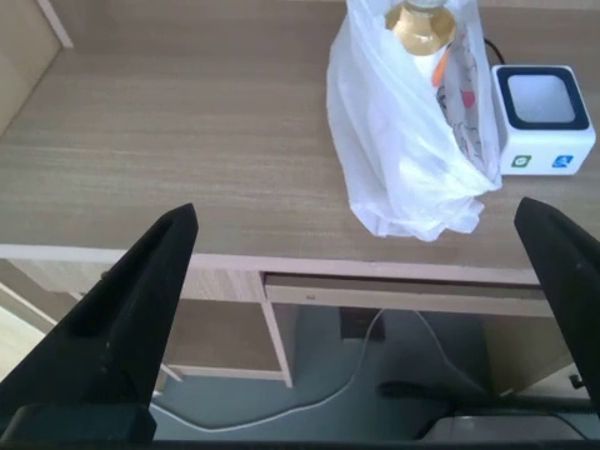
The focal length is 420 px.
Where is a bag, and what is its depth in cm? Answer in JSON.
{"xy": [420, 163], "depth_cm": 31.8}
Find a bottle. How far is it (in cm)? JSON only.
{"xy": [420, 20], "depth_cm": 35.1}
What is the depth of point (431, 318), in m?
1.055
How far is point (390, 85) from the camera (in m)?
0.325
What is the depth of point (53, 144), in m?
0.463
